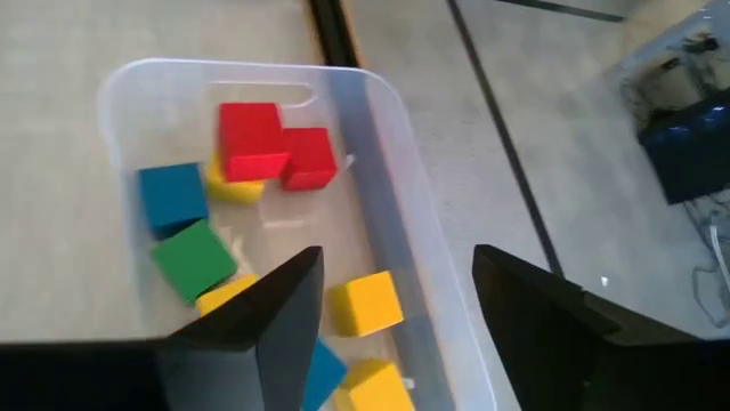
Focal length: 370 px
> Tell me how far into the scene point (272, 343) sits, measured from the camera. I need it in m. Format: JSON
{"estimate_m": 0.06}
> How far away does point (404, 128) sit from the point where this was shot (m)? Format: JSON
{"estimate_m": 0.20}
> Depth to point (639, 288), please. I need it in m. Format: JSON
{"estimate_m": 1.69}
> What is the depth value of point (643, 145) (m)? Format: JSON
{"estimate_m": 2.14}
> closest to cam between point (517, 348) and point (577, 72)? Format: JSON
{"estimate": "point (517, 348)"}
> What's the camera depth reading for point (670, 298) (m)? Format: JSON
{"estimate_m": 1.76}
